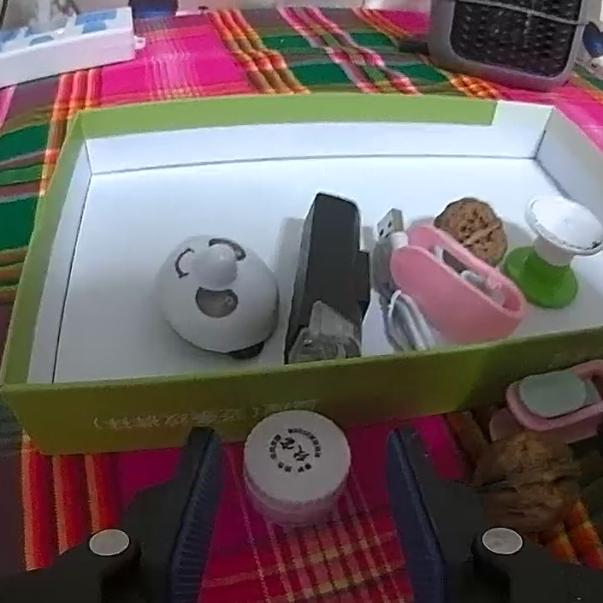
If someone denied that the white power strip is farther from the camera than the white round gadget, would they be wrong or right?
A: right
B: wrong
Answer:
B: wrong
To put the black block at x=325, y=274 on the opposite side of the green-footed knob in the camera's view, should it be moved left or right?
A: left
B: right
Answer:
B: right
With a barrier placed midway between the black block at x=325, y=274 and the green-footed knob, which side of it in the image, left or right, would the arm reach to grab the green-footed knob?
A: left
B: right
Answer:
B: right
If the photo were rotated a quarter turn counterclockwise, would the walnut end up nearer the bottom or top?
A: top
B: bottom
Answer:
A: top
If you pan a magnifier upward starting at the photo's bottom edge, which of the white round gadget or the white power strip does it pass over first?
A: the white round gadget
B: the white power strip
Answer:
A: the white round gadget
If the camera's near clipping plane were pushed steadily outward, which of the white power strip or the white round gadget would get clipped first?
A: the white power strip
B: the white round gadget
Answer:
B: the white round gadget
